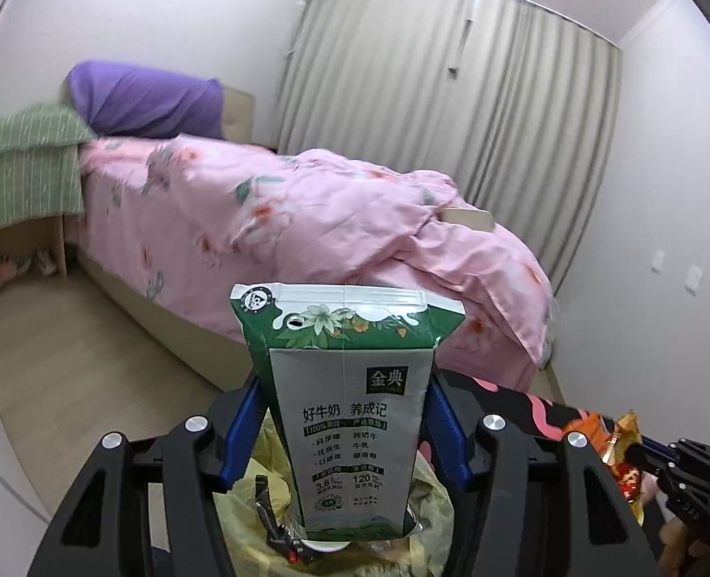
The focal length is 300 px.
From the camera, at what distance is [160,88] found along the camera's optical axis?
1.181 meters

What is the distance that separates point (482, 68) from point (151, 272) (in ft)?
7.996

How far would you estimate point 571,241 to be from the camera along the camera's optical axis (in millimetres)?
1861

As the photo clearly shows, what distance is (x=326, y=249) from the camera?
496 mm

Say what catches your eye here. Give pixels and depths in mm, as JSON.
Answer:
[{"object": "pink floral quilt", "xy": [247, 205], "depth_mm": 491}, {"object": "yellow-lined trash bin", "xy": [425, 515], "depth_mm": 217}, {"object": "purple pillow", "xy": [149, 96], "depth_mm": 1137}, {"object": "green-and-grey milk carton", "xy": [346, 406], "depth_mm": 96}]

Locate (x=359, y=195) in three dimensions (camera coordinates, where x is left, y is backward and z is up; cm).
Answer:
(-1.0, -56.8, 18.0)

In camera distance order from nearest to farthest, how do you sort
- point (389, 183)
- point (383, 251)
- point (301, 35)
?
point (383, 251)
point (389, 183)
point (301, 35)

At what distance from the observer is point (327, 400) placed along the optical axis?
0.095m

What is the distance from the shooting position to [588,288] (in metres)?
1.505

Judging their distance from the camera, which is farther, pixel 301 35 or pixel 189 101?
pixel 301 35

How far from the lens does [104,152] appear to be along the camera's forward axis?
0.827 metres

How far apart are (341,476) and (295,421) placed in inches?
1.33

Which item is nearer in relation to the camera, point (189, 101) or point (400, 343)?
point (400, 343)

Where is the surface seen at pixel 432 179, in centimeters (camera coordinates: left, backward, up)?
(-46.7, -169.7, 65.4)

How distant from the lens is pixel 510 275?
474 millimetres

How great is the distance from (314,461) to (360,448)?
0.061 feet

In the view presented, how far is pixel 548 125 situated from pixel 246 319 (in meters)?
2.485

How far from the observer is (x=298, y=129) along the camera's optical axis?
232.6cm
